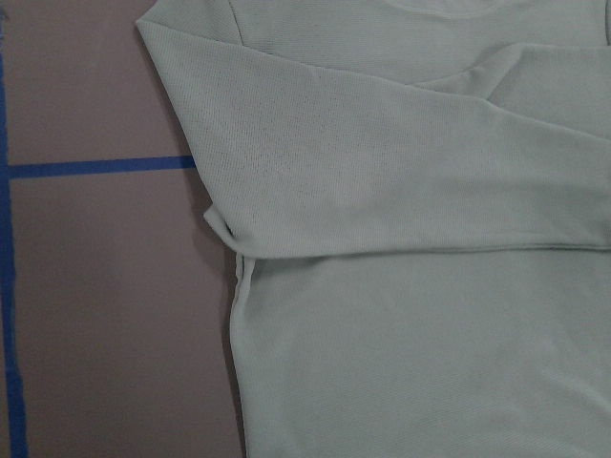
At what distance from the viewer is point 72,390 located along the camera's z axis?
295 millimetres

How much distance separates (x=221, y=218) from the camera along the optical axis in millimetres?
343

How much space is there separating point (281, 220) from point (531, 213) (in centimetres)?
24.4

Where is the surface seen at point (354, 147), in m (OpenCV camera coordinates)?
(0.042, -0.073, 0.384)

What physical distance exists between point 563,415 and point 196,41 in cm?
45.5

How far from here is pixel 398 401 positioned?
35.4 cm

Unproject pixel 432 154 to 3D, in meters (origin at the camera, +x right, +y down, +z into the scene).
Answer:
(0.115, -0.070, 0.402)

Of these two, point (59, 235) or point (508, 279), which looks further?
point (508, 279)

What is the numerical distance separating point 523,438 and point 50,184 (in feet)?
1.411

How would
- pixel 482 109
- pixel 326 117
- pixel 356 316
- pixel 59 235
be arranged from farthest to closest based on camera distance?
pixel 482 109 > pixel 326 117 > pixel 356 316 > pixel 59 235

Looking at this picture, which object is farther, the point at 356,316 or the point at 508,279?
the point at 508,279

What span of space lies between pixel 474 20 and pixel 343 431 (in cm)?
41.0

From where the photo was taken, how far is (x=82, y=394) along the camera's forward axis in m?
0.296

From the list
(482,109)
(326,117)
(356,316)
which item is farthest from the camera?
(482,109)

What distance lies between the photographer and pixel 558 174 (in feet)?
1.449

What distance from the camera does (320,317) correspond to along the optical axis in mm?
348

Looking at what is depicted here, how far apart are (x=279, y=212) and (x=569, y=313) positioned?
29.2 centimetres

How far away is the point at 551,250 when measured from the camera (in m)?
0.424

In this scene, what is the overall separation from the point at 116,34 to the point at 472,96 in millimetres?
320

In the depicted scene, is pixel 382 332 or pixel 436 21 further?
pixel 436 21

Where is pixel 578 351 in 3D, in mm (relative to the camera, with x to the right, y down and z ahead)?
(253, 112, 412)

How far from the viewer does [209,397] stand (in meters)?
0.318

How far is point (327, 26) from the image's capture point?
0.399 m
